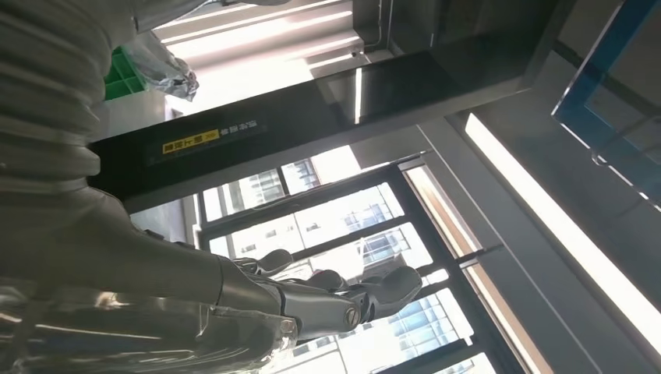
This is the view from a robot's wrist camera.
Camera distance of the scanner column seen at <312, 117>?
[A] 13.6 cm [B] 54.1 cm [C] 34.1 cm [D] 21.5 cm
B
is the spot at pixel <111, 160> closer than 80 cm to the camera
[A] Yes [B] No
A
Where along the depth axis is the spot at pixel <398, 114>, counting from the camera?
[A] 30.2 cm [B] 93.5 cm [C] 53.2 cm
C
